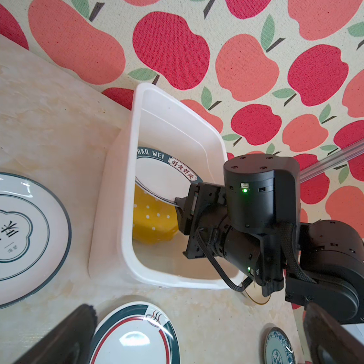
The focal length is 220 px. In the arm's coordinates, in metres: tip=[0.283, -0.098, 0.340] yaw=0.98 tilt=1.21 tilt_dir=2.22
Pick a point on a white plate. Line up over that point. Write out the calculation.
White plate: at (161, 175)
Where the gripper would land: (36, 345)
Offset right in the picture ~ 0.112 m
Offset up in the picture ~ 0.283 m
Picture right, in the arm's axes = (cos(yaw), sin(yaw)) = (cos(0.98), sin(0.98)) = (0.557, 0.830)
Picture up, in the arm's axes = (-sin(yaw), cos(yaw)) = (-0.830, 0.557)
Move = offset right * picture right + offset up * picture up = 0.112 * (0.557, 0.830) + 0.283 * (-0.830, 0.557) = (-0.173, 0.251) m
New position = tip + move = (0.283, -0.098) + (-0.173, 0.251) = (0.110, 0.153) m
Length of the move = sqrt((-0.173)**2 + 0.251**2) = 0.305 m
Lined up already (within 0.02 m)? 0.305 >= 0.02, so no
